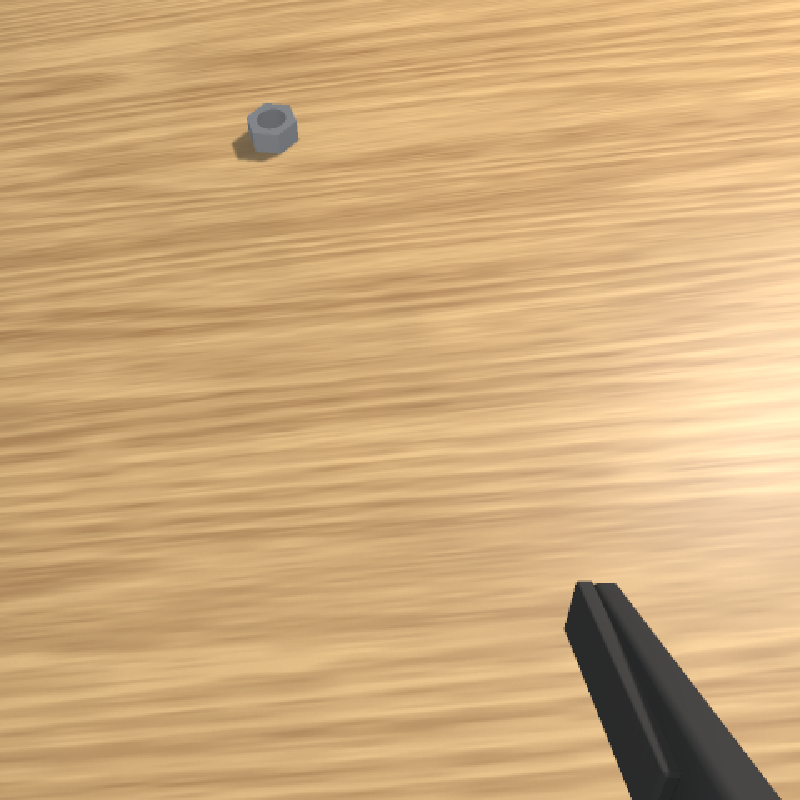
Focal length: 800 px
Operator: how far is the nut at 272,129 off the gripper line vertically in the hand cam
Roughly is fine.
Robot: Up by 0.02 m
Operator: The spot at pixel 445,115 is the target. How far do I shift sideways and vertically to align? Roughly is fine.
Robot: Right by 0.07 m, up by 0.02 m
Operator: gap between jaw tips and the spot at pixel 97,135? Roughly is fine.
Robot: 0.29 m
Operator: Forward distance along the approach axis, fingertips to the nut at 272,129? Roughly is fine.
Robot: 0.26 m
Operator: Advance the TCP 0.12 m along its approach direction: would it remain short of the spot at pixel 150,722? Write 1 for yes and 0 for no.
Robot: 0
